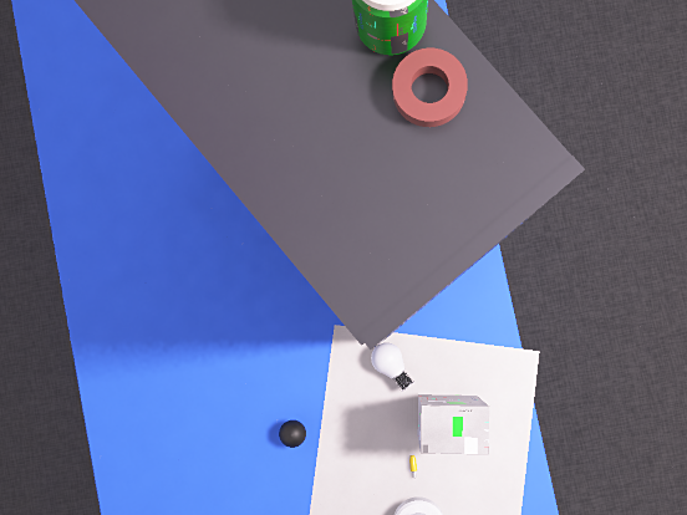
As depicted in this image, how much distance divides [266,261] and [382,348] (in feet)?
0.781

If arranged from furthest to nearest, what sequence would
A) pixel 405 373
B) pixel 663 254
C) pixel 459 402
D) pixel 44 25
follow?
pixel 663 254 > pixel 44 25 > pixel 405 373 > pixel 459 402

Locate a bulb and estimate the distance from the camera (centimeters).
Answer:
(391, 363), 119.4 centimeters

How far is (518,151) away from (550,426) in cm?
146.9

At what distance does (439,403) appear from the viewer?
1.083 metres

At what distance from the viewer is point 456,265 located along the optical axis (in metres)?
0.659

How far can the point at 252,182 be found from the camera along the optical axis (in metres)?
0.679

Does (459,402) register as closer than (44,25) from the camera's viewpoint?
Yes

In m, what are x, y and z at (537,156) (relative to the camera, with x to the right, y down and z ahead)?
(0.165, -0.087, 0.663)

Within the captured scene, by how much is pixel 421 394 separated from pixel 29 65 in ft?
2.782

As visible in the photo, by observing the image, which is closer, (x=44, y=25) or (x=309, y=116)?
(x=309, y=116)

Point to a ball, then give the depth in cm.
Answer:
[293, 433], 120.0 cm

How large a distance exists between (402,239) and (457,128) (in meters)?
0.107

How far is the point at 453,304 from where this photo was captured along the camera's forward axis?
1242 mm

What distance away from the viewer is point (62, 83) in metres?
1.323

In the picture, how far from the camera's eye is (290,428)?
3.947 feet

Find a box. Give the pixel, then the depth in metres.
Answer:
[453,424], 1.053 metres

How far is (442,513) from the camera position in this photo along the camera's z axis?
120.6cm

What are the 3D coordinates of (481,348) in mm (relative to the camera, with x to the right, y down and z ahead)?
(219, 145, 1231)

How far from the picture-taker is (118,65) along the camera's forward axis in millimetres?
1318
